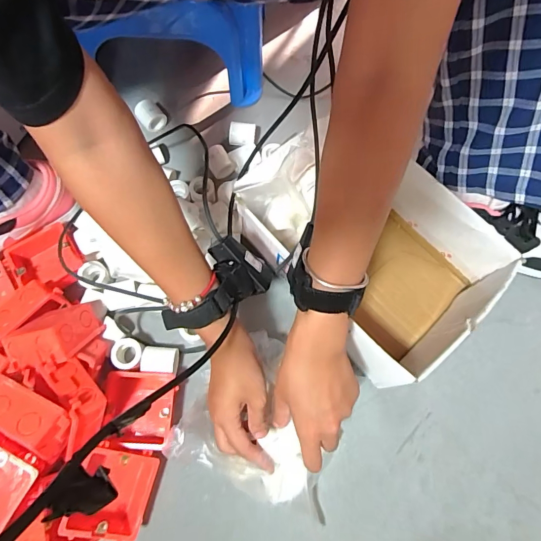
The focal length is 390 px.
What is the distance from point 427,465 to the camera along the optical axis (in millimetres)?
504

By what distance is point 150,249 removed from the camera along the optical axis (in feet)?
1.060

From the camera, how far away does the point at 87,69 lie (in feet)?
0.811

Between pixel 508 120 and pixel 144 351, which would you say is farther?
pixel 144 351

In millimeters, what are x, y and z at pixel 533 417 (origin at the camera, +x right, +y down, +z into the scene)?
(329, 181, 532)

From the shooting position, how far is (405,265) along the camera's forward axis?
0.575 m

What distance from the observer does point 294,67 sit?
0.697 meters

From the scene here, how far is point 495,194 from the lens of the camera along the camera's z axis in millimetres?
483

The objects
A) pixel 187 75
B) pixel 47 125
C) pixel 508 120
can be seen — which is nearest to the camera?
pixel 47 125

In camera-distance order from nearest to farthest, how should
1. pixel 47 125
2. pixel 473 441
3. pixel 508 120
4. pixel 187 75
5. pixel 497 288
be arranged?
pixel 47 125
pixel 508 120
pixel 497 288
pixel 473 441
pixel 187 75

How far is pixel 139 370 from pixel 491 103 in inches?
19.38

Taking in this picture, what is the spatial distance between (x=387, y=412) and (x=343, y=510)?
12.1 centimetres

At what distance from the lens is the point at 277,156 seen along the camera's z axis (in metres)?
0.493

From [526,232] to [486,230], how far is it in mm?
100

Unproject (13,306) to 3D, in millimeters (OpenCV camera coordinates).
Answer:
(-303, 41, 453)

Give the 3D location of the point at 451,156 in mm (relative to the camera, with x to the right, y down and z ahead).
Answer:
(217, -139, 476)

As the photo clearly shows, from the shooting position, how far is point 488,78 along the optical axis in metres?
0.389

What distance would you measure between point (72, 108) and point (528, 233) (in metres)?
0.546

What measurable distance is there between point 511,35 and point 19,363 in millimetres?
589

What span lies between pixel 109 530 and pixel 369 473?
0.970 ft

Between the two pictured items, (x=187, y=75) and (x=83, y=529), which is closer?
(x=83, y=529)

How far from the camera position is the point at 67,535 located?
40.5 cm

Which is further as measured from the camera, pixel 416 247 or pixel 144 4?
pixel 416 247
